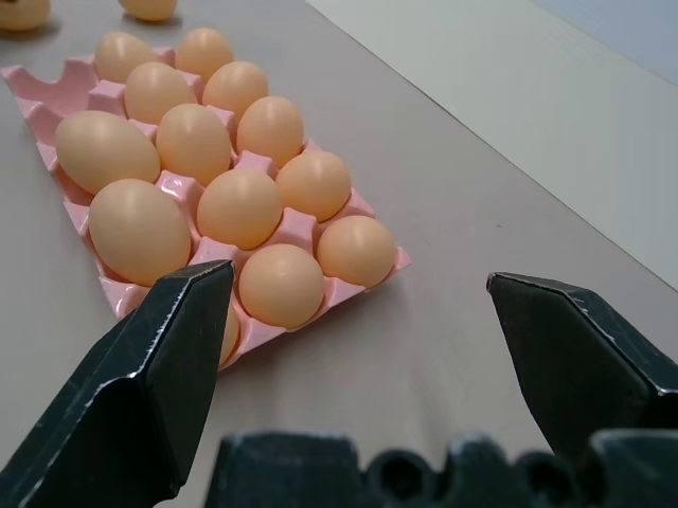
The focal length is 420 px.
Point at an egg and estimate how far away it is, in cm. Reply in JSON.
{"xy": [140, 235], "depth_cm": 17.5}
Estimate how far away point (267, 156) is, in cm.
24.1
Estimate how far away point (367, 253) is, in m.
0.199
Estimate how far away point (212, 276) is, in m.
0.084
